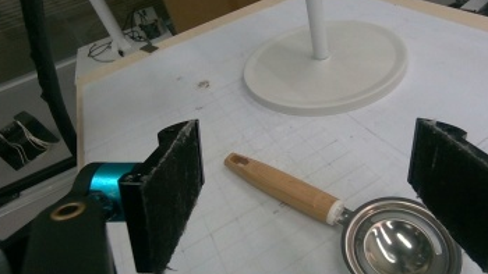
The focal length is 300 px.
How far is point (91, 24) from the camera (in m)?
2.672
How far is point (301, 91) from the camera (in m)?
0.347
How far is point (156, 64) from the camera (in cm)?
51.0
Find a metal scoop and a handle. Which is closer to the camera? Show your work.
Metal scoop: at (400, 249), depth: about 19.4 cm
Handle: at (310, 199), depth: about 22.7 cm
Comparison: 19.4 < 22.7
Closer: metal scoop
